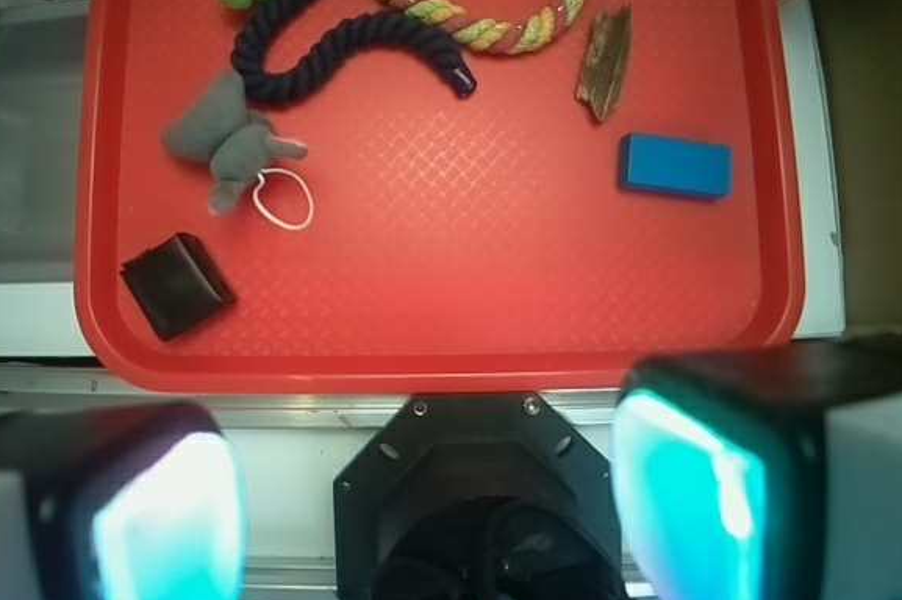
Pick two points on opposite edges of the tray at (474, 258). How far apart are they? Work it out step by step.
Actual size ≈ 40.4 cm
Opposite edges: (83, 134), (790, 134)
Size in the image = 790 − 83 = 707 px
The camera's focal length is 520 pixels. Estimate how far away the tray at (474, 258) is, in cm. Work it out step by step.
Distance from the camera = focal length × actual size / size in the image = 520 × 40.4 / 707 = 29.7 cm
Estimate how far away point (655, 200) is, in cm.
29.5
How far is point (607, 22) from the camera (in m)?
0.29
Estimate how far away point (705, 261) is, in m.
0.29
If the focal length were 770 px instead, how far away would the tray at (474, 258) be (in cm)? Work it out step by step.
Distance from the camera = focal length × actual size / size in the image = 770 × 40.4 / 707 = 44.0 cm
